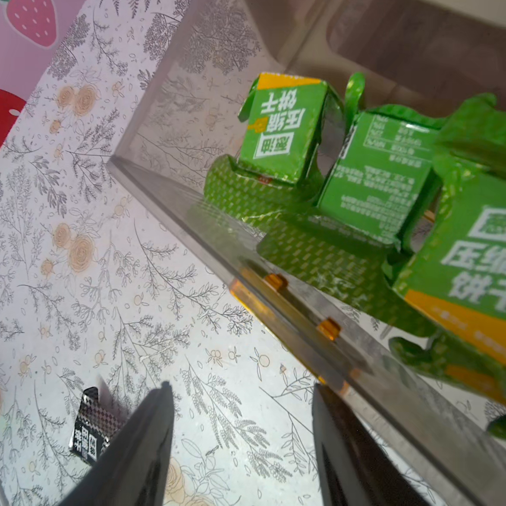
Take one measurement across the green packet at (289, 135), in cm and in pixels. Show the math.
Real size: about 4.5 cm
Edges: (283, 182), (297, 76)
Size in pixels = sqrt((297 - 283)^2 + (182 - 76)^2) = 107 px
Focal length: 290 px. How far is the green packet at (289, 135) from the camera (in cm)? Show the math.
Depth = focal length * real size / size in pixels = 290 * 4.5 / 107 = 12.2 cm
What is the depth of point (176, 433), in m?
0.243
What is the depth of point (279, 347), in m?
0.222
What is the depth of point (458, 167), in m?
0.088
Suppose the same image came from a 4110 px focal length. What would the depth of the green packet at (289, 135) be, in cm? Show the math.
Depth = focal length * real size / size in pixels = 4110 * 4.5 / 107 = 172.9 cm
